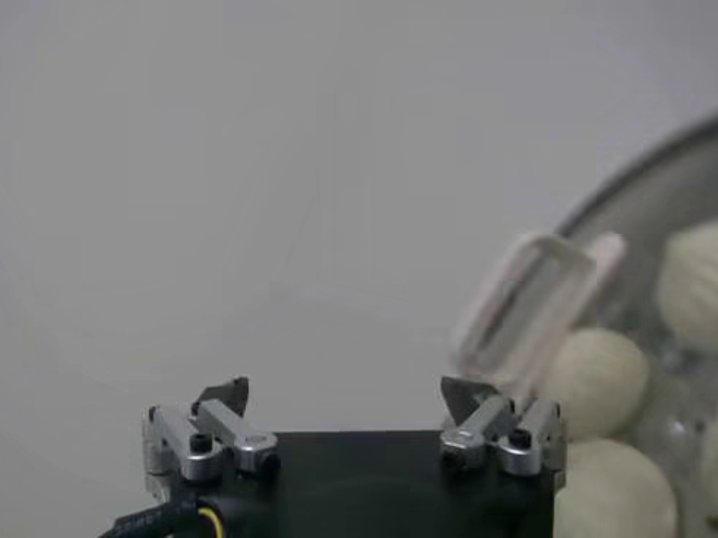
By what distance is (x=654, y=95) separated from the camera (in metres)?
0.604

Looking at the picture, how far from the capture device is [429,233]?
571mm

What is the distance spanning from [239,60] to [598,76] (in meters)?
0.428

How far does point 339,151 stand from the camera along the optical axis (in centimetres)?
55.8

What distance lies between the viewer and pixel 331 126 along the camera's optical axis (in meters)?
0.557

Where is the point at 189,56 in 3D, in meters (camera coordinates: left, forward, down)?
(0.195, 0.535, -0.243)

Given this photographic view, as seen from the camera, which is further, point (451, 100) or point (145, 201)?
point (451, 100)

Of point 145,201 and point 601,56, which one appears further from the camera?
point 601,56

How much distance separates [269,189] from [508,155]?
28.3 cm

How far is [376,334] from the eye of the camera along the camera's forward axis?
56.4 cm

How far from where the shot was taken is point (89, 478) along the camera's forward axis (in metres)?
0.532

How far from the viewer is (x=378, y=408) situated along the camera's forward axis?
22.25 inches

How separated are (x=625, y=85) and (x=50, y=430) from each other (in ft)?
2.609

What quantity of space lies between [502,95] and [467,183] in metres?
0.113

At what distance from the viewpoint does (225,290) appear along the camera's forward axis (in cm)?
54.4

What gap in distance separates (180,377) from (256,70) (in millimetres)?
365

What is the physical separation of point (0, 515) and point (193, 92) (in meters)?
0.544

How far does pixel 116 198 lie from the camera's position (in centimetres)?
52.5

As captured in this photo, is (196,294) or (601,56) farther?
(601,56)

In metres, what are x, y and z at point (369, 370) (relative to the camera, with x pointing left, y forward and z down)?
(-0.011, 0.564, 0.119)

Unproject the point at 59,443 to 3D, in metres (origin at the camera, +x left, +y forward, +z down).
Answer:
(0.350, 0.529, 0.204)
